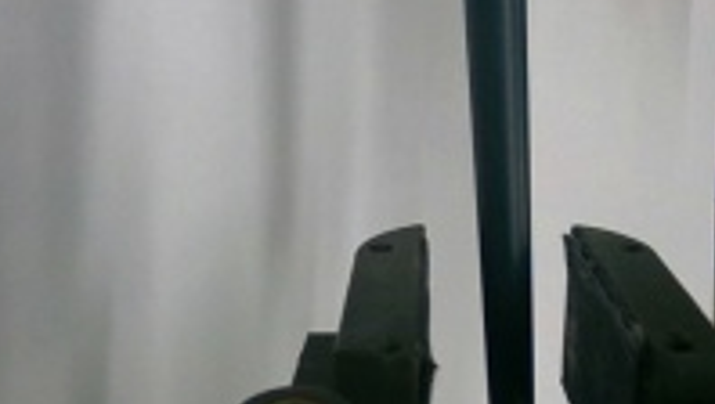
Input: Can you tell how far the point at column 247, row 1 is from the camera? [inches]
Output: 5.4 inches
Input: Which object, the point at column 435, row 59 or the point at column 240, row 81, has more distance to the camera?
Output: the point at column 435, row 59
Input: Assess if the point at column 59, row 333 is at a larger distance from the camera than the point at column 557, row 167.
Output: no
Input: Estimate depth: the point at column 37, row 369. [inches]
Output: 4.2 inches
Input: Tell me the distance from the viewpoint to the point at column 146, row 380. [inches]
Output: 4.7 inches
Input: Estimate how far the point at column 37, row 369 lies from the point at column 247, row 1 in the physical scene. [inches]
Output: 2.7 inches
